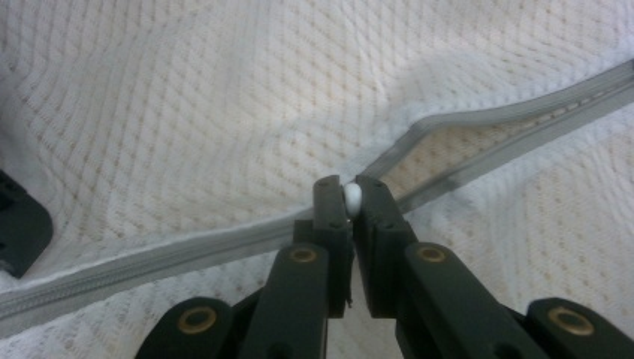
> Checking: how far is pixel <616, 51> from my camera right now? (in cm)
The camera is 14.5 centimetres from pixel <616, 51>.
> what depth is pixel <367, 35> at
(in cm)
14.8 centimetres from the camera.
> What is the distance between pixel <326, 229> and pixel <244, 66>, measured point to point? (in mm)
Looks like 98 millimetres.
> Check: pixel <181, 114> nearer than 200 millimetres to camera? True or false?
True.
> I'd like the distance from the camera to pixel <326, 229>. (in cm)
About 7.5 centimetres from the camera.
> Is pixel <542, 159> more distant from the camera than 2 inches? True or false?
True.
